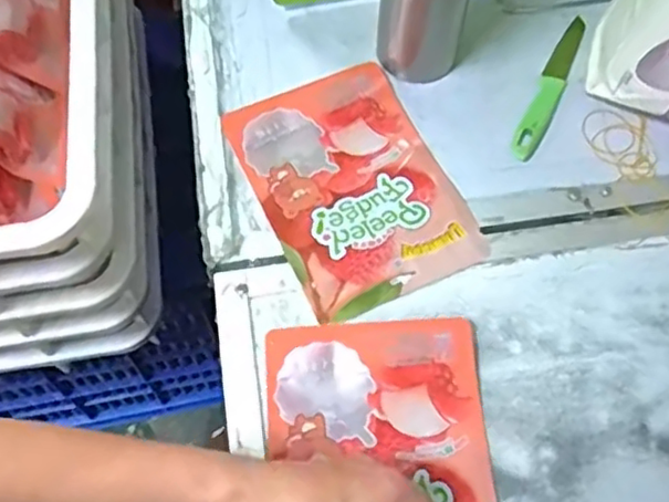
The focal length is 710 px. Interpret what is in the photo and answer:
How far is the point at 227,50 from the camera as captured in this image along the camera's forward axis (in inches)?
27.10

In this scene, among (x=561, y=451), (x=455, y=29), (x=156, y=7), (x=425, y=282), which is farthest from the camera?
(x=156, y=7)

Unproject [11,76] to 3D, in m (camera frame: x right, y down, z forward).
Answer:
(-0.261, -0.141, 0.578)

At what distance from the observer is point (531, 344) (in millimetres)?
552

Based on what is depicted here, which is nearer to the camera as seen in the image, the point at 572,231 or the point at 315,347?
the point at 315,347

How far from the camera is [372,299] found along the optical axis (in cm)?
57.0

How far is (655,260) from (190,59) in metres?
0.450

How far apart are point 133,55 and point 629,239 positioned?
1.747 ft

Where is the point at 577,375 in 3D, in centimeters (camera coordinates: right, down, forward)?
(18.4, 9.4, 54.0)

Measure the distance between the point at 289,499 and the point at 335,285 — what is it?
0.695ft

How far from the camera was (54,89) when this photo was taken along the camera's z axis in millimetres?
610

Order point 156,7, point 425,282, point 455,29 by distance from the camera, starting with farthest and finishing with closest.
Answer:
point 156,7 → point 455,29 → point 425,282

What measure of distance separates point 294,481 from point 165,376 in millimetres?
694

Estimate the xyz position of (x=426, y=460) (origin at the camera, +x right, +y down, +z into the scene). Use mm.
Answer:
(65, 149, 509)

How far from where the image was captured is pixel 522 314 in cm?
56.3

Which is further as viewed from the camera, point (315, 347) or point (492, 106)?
point (492, 106)

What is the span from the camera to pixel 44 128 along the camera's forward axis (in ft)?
1.913

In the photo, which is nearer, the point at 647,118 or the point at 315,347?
the point at 315,347

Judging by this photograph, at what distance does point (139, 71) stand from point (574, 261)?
507 mm

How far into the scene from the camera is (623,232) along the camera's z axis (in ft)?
1.953

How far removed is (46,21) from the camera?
61.9 cm

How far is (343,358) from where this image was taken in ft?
1.763

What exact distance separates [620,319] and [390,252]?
0.188m
